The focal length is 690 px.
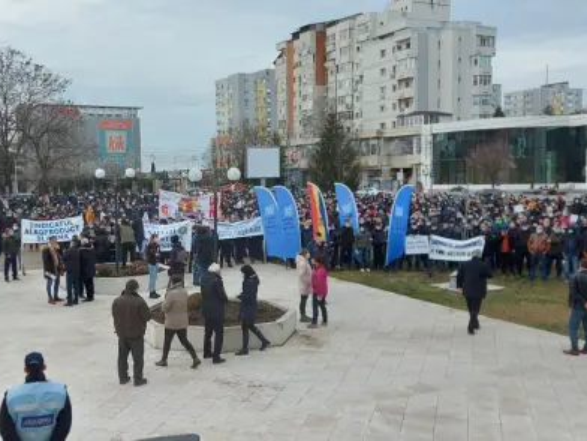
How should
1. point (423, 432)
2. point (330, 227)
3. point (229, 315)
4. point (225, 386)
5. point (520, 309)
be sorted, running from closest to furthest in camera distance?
point (423, 432) → point (225, 386) → point (229, 315) → point (520, 309) → point (330, 227)

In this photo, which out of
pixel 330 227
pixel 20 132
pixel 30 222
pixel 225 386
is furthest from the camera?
pixel 20 132

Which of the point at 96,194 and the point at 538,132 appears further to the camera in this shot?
the point at 538,132

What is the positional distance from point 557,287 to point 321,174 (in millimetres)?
28219

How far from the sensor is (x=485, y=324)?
550 inches

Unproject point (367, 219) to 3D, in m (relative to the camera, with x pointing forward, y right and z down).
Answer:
(22.99, 2.41, -0.02)

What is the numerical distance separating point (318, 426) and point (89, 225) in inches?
706

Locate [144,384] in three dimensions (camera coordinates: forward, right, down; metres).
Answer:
(9.78, -2.15, 2.37)

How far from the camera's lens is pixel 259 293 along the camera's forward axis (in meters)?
17.3

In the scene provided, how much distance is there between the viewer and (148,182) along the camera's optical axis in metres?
75.7

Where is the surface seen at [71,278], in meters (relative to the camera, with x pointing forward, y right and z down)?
(15.74, -5.21, 1.36)

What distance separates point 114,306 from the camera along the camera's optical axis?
373 inches

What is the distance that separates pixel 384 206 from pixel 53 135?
27524mm

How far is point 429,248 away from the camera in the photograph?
66.5ft

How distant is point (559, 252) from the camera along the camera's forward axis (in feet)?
63.8

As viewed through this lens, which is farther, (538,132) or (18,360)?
(538,132)

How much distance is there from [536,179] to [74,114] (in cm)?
4873

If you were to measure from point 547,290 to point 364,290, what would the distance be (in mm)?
4688

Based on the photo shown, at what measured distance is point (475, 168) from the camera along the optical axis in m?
76.2

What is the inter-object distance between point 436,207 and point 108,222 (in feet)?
51.2

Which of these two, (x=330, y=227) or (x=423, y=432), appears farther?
(x=330, y=227)

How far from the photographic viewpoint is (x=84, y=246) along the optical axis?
1636 centimetres

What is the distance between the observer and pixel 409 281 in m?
19.7
